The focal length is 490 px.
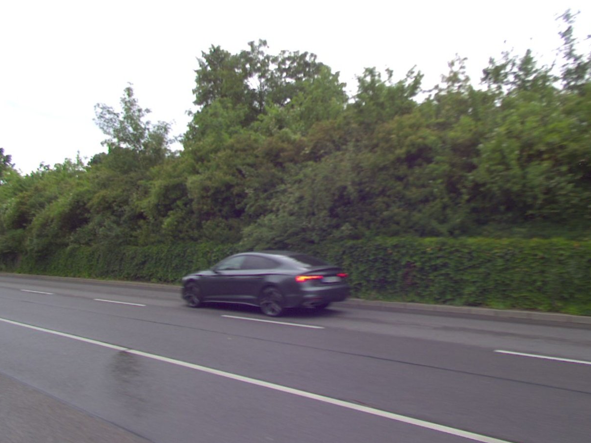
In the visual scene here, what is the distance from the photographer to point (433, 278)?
456 inches

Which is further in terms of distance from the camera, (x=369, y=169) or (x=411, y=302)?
(x=369, y=169)

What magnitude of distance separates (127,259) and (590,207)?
17.3 meters

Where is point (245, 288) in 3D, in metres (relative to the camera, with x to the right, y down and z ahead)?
(-1.11, 1.46, 10.97)

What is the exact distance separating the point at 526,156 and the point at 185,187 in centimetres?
1301

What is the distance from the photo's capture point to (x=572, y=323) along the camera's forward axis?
9115 mm

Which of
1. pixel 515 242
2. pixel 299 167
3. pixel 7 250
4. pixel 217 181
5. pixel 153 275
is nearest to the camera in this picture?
pixel 515 242

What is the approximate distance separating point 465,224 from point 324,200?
4.96 metres

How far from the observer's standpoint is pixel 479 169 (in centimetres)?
1315

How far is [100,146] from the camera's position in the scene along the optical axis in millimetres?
26597

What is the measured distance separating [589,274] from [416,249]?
3769 millimetres

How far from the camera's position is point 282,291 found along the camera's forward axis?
401 inches

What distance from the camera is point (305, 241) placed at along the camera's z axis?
15122mm

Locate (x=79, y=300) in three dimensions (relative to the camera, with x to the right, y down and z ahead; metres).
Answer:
(-6.87, 2.45, 15.60)

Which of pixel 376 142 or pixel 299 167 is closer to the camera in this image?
pixel 376 142

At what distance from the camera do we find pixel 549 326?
901 cm

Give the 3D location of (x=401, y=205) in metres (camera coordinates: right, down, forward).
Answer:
(2.80, -0.41, 12.92)

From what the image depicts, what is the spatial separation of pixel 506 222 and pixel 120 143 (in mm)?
19362

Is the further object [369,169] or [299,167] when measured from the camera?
[299,167]

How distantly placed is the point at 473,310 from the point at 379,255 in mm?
2999

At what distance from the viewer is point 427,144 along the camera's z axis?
13158 millimetres

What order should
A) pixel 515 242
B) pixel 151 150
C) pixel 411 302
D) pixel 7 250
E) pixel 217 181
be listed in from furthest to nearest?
pixel 7 250, pixel 151 150, pixel 217 181, pixel 411 302, pixel 515 242

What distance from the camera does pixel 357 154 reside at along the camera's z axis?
1501 cm
